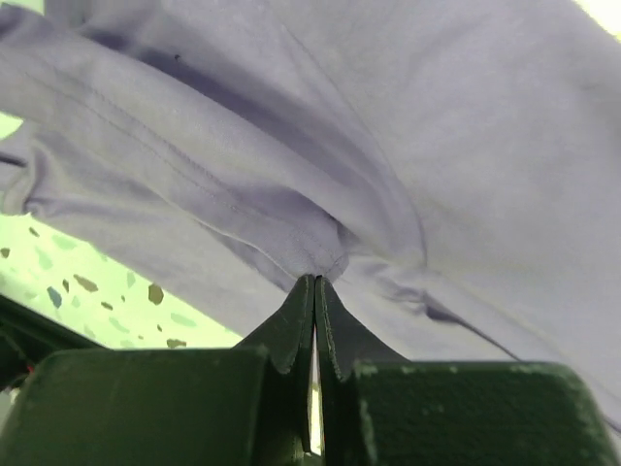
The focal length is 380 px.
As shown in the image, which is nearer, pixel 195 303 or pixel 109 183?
pixel 109 183

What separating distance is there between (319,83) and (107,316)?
250 mm

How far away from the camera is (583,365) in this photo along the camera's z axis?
207mm

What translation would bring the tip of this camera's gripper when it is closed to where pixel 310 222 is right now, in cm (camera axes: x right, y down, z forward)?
(-0.2, -2.5, 2.8)

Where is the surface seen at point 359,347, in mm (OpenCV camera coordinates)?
(9, 23, 81)

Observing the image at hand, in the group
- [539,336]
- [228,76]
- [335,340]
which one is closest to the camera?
[335,340]

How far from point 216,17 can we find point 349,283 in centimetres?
14.2

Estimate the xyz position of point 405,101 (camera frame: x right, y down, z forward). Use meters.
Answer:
(0.037, -0.059, 0.162)

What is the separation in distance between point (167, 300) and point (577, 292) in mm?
251

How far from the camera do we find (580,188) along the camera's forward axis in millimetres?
164

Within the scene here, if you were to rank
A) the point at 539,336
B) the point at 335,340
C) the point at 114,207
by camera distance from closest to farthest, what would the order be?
1. the point at 335,340
2. the point at 539,336
3. the point at 114,207

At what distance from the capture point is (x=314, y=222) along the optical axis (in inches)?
6.98

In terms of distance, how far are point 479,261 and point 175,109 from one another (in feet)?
0.518

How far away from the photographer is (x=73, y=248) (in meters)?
0.269

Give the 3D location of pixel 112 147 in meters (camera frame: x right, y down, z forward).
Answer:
(-0.098, -0.044, 0.180)

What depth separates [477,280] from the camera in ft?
0.636

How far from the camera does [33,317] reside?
1.063 ft

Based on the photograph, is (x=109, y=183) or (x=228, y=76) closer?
(x=228, y=76)

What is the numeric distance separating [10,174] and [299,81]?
0.194m

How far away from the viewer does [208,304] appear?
0.259 metres

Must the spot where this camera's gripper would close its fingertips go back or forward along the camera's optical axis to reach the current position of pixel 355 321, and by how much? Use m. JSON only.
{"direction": "back", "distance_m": 0.051}

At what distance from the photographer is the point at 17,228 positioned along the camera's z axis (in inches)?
10.80

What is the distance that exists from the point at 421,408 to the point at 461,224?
6.33 inches

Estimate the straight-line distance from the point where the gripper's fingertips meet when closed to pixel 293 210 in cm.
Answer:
4.5

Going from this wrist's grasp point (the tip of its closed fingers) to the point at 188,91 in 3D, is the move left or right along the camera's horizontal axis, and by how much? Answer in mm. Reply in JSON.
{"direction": "left", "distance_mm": 54}

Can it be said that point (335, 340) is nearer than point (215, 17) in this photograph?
Yes

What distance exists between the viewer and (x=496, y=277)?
0.192 meters
